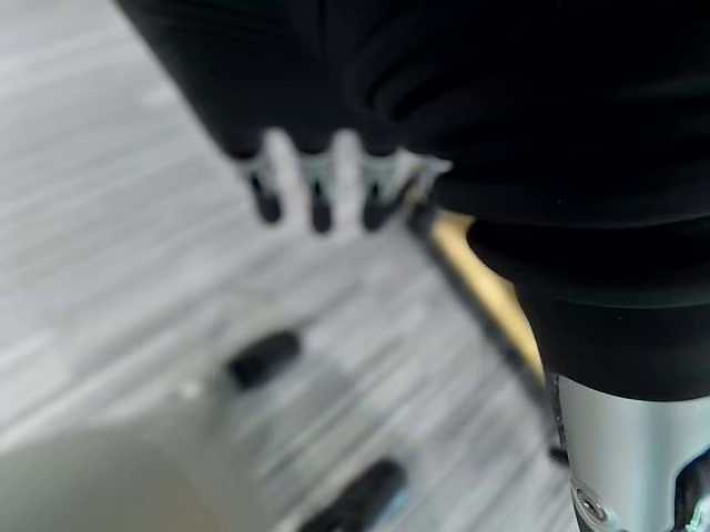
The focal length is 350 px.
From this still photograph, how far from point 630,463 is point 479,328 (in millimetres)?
600

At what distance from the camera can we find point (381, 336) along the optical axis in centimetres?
63.8

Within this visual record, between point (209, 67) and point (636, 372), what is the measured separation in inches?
5.10

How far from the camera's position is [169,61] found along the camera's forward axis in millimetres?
83

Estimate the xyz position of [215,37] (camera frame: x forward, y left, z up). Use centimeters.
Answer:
(7.5, 3.2, 5.4)

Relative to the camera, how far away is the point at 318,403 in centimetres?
57.9

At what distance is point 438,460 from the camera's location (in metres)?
0.603

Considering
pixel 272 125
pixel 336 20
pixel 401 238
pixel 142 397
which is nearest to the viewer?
pixel 336 20

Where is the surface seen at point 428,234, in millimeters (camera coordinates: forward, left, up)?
(723, -138, 108)

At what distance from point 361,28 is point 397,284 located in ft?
2.026

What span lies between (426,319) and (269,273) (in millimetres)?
308

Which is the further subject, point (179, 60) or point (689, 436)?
point (689, 436)

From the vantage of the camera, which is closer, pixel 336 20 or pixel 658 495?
pixel 336 20

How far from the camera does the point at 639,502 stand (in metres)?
0.128

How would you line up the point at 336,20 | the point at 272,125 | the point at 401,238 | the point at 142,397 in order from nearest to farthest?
1. the point at 336,20
2. the point at 272,125
3. the point at 142,397
4. the point at 401,238

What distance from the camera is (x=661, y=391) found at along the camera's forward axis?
9.3 centimetres

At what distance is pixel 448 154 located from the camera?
7.4 cm

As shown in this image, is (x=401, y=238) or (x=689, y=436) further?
(x=401, y=238)

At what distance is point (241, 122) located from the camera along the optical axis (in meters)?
0.100

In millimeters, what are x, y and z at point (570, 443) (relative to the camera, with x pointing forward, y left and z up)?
(120, -72, -55)

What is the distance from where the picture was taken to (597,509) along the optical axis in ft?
0.458

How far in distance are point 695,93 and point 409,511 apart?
652mm

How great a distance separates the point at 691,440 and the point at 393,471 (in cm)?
53.7
